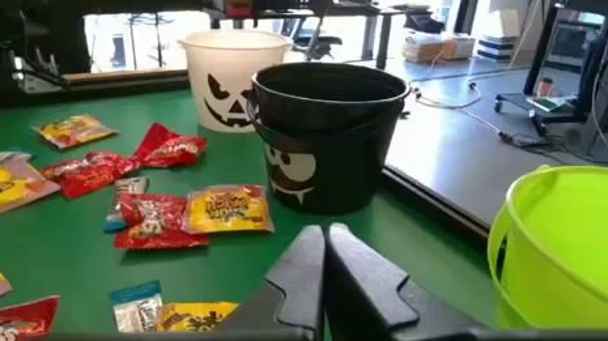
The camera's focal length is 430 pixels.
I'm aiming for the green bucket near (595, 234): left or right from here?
The answer is right.

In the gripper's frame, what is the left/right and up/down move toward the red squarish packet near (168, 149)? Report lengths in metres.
It's 0.150 metres to the left and 0.093 metres down in the gripper's frame.

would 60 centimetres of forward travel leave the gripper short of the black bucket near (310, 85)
no

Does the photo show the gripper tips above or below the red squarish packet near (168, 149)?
The gripper tips appear below the red squarish packet near (168, 149) in the photo.

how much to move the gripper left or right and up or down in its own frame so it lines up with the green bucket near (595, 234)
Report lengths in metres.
To line the gripper up with the green bucket near (595, 234) in its own frame, it should move 0.177 metres to the right and 0.071 metres down.

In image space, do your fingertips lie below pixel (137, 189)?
Yes.

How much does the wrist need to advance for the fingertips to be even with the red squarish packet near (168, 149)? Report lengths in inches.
14.7 inches forward.

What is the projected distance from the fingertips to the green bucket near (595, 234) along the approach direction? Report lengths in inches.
5.2 inches ahead.

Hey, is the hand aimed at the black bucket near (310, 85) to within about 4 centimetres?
yes

